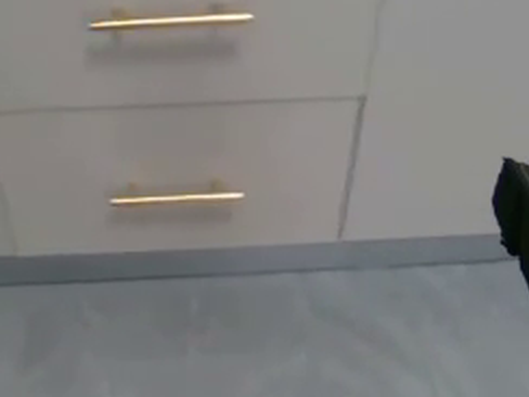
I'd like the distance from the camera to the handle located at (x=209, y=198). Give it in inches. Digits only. 30.9
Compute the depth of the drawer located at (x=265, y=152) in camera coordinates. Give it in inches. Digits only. 30.3
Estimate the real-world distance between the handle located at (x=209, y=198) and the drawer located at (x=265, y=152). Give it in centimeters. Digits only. 8.0
